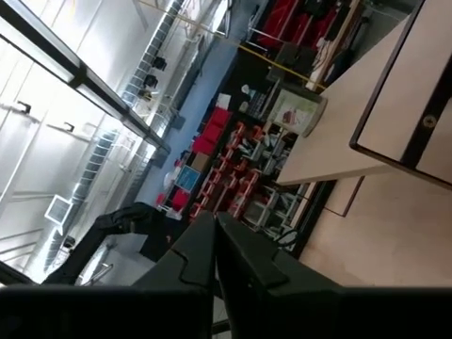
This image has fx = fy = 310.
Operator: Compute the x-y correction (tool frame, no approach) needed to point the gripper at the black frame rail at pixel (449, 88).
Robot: Right by 7.0in, up by 1.5in
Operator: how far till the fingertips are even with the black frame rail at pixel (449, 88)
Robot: 4.9in
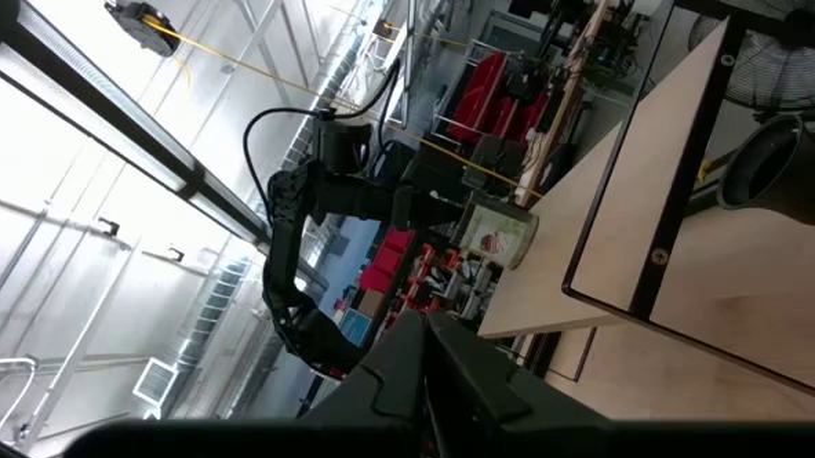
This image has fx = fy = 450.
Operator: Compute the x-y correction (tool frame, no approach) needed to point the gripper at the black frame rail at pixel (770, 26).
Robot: Right by 8.8in, up by 3.5in
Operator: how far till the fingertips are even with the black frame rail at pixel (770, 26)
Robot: 7.8in
